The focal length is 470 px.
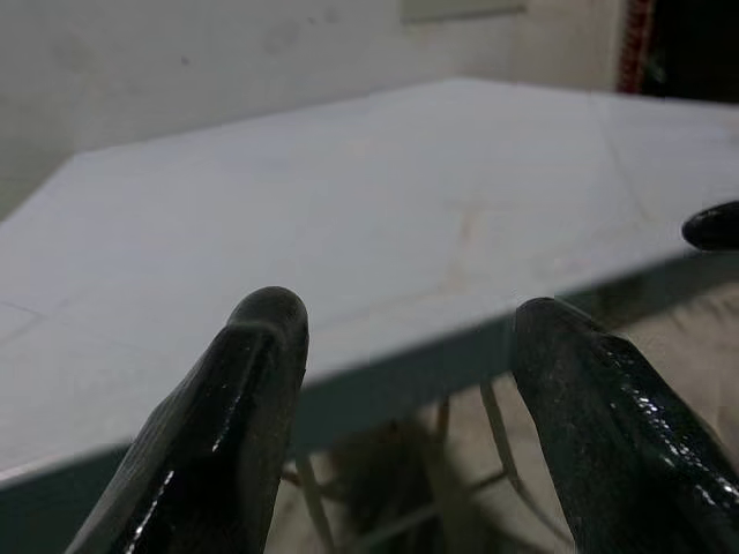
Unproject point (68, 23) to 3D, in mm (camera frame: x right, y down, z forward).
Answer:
(-531, -438, 815)

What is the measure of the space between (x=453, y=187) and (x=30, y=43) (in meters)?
0.85

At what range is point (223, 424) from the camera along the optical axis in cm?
6.1

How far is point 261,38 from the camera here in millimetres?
873

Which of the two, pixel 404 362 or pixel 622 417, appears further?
pixel 404 362

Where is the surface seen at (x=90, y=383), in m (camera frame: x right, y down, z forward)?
(-0.131, 0.051, 0.215)

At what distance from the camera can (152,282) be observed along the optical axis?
301 mm

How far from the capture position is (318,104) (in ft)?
3.01

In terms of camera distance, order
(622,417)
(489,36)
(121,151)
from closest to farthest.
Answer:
1. (622,417)
2. (121,151)
3. (489,36)

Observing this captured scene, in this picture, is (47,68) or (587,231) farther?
(47,68)

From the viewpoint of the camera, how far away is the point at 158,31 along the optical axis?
2.751 feet

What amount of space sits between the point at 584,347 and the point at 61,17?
1041mm

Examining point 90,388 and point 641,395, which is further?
point 90,388

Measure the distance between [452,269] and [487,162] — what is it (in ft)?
0.68

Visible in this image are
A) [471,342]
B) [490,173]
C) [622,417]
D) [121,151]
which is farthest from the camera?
[121,151]

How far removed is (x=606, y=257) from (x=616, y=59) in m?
1.14

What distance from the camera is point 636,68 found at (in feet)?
3.84

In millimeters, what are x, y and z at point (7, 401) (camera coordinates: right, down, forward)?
(-166, 58, 212)

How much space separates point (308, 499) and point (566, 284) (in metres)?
0.59

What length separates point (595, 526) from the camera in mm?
68

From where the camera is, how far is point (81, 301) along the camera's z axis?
0.960ft

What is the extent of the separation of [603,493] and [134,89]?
98.9 centimetres

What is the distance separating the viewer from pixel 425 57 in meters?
0.97
